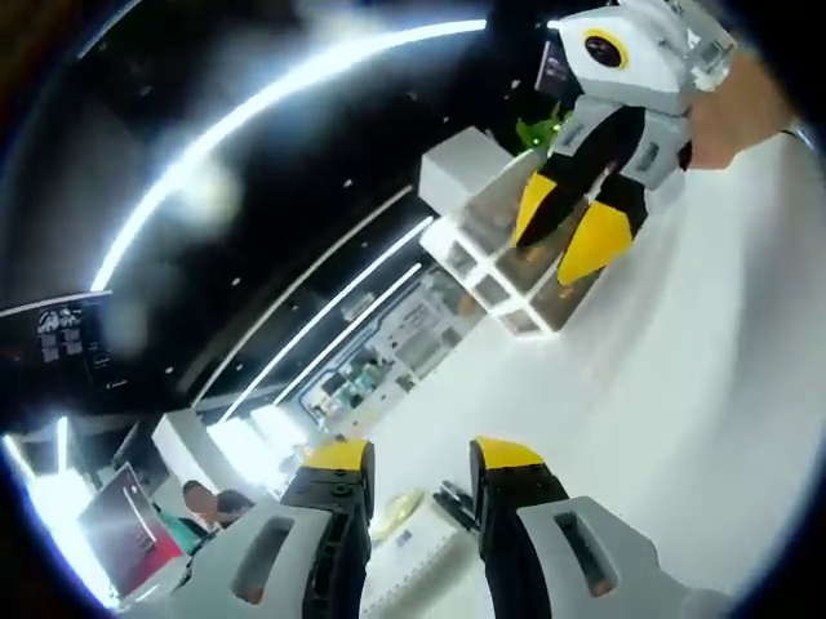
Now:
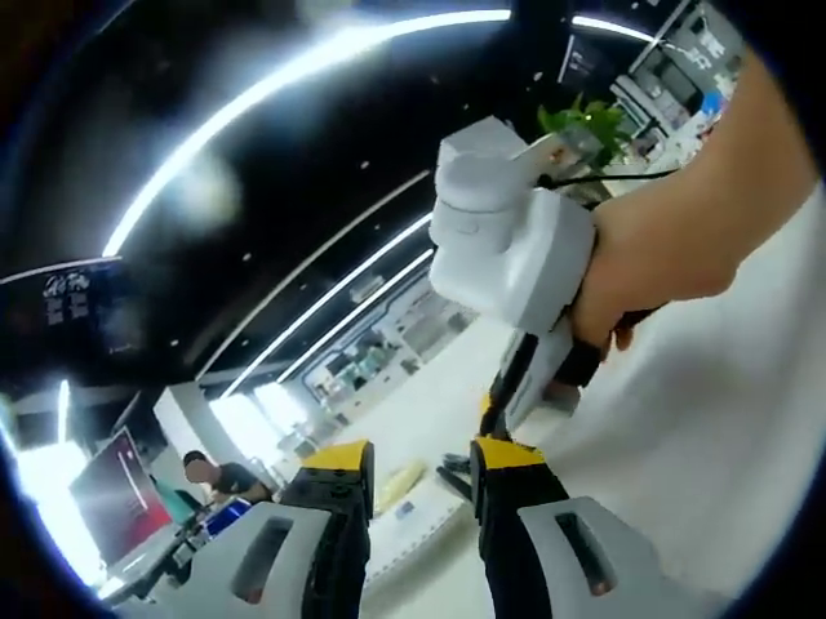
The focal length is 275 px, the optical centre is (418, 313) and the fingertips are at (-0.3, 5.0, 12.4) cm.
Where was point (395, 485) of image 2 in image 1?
[395, 511]
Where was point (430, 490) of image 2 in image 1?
[428, 518]
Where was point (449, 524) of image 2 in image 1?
[447, 548]
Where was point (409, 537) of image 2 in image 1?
[409, 563]
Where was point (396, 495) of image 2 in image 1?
[396, 522]
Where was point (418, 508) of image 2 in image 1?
[416, 537]
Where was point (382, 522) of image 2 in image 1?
[383, 549]
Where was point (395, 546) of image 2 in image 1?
[396, 572]
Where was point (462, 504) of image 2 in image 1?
[458, 532]
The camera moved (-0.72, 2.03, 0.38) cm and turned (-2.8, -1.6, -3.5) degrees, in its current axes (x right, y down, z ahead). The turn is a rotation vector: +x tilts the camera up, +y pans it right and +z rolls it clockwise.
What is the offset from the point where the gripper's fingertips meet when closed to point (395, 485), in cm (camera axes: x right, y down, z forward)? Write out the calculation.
Match in image 1: (395, 511)
Lens distortion: too large to triangulate
Depth by eye: about 24.9 cm
Right of the camera: about -2.4 cm
Down from the camera: about 18.2 cm
Offset = (right, down, depth) - fingertips = (-2.4, 18.2, 24.9) - (-0.3, 5.0, 12.4) = (-2.1, 13.2, 12.5) cm
If I closed now, would that point be between the fingertips? no
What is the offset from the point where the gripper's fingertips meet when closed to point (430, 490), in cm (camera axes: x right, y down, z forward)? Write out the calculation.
Match in image 1: (428, 518)
Lens distortion: too large to triangulate
Depth by eye: about 18.5 cm
Right of the camera: about 0.9 cm
Down from the camera: about 14.0 cm
Offset = (right, down, depth) - fingertips = (0.9, 14.0, 18.5) - (-0.3, 5.0, 12.4) = (1.2, 9.0, 6.1) cm
If I closed now, would that point be between the fingertips? no
